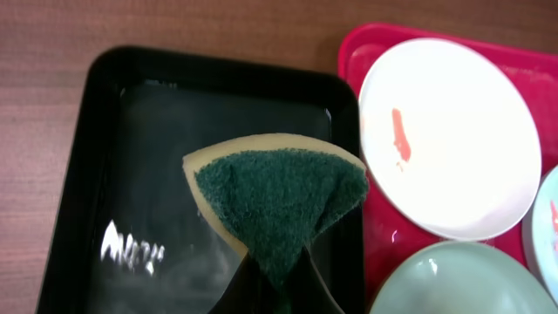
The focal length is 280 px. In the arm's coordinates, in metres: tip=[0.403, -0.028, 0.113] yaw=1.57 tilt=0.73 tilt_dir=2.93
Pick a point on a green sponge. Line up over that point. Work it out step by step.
Green sponge: pixel (279, 192)
Going straight down, the gripper lands at: (277, 258)
Gap right in the image ~ -0.004 m
Gap up in the image ~ 0.019 m
Image right, in the arm's axes = (cos(yaw), sin(yaw)) = (cos(1.57), sin(1.57)) = (0.001, 1.000)
Image up, in the arm's axes = (-sin(yaw), cos(yaw)) = (-1.000, 0.001)
Move = gap right * image right + gap up * image up = -0.004 * (0.001, 1.000) + 0.019 * (-1.000, 0.001) = (-0.019, -0.004) m
New position = tip + move = (0.403, -0.028) + (-0.019, -0.004) = (0.384, -0.032) m
Length of the move = sqrt((-0.019)**2 + (-0.004)**2) = 0.019 m
Lined up to begin with (within 0.02 m)? 0.019 < 0.02, so yes
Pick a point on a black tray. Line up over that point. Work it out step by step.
Black tray: pixel (114, 175)
Going straight down, the gripper lands at: (277, 258)
Gap right in the image ~ -0.098 m
Gap up in the image ~ 0.047 m
Image right, in the arm's axes = (cos(yaw), sin(yaw)) = (cos(1.57), sin(1.57)) = (0.001, 1.000)
Image up, in the arm's axes = (-sin(yaw), cos(yaw)) = (-1.000, 0.001)
Move = gap right * image right + gap up * image up = -0.098 * (0.001, 1.000) + 0.047 * (-1.000, 0.001) = (-0.047, -0.098) m
New position = tip + move = (0.403, -0.028) + (-0.047, -0.098) = (0.356, -0.126) m
Length of the move = sqrt((-0.047)**2 + (-0.098)**2) = 0.109 m
Lined up to begin with (within 0.02 m)? 0.109 >= 0.02, so no
